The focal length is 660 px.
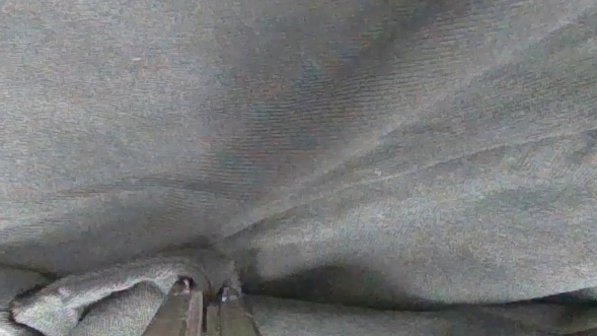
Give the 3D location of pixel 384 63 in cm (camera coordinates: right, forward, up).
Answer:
(1.6, 13.1, 2.0)

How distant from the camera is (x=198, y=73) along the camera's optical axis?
0.135 metres

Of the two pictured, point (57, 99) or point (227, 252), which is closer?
point (57, 99)

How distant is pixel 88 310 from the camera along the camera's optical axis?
18.7 cm

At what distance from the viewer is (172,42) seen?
5.09 inches

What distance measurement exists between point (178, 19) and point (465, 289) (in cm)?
10.0

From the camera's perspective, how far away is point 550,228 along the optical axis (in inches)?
6.21

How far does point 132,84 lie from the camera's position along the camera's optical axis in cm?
13.6

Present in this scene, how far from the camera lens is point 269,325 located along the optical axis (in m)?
0.175

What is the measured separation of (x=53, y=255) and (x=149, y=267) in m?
0.028

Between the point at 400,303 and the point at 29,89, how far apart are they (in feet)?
0.360

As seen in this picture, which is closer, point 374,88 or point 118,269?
point 374,88

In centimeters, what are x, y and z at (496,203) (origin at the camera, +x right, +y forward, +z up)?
(4.4, 15.6, -0.8)

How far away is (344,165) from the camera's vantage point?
5.84 inches

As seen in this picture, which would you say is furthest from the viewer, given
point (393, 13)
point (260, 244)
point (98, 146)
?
point (260, 244)

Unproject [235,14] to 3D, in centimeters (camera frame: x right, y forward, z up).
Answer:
(-1.2, 12.6, 2.9)

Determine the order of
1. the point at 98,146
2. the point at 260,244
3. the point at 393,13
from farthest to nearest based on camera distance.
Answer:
the point at 260,244 > the point at 98,146 > the point at 393,13

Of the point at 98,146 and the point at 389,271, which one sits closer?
the point at 98,146

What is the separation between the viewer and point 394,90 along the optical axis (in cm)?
13.3

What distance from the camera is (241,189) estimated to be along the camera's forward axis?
0.509ft

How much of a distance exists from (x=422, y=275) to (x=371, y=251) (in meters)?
0.016

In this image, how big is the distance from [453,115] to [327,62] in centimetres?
2.9
